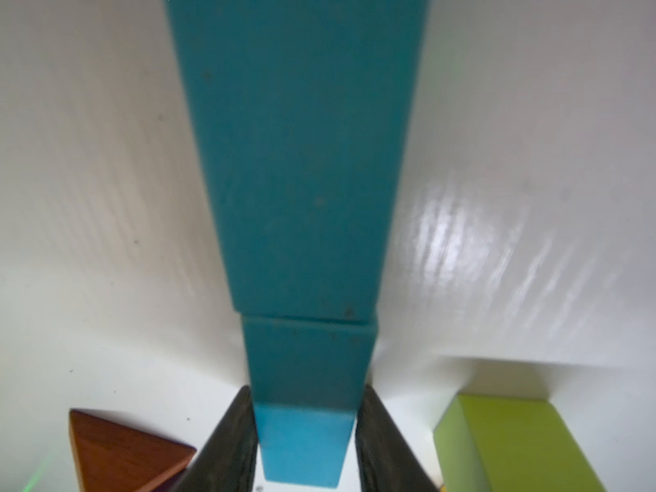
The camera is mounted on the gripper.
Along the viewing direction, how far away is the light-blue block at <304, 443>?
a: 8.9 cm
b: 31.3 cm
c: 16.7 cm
a

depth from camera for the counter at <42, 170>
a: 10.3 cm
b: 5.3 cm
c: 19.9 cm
b

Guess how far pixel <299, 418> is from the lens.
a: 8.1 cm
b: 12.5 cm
a

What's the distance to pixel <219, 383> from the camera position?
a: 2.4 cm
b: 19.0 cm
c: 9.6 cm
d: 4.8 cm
c

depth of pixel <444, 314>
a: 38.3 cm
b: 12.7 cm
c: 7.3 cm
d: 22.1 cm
c

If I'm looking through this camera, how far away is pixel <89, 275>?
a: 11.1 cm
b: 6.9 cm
b

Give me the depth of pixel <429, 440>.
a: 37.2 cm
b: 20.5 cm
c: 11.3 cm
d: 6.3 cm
c

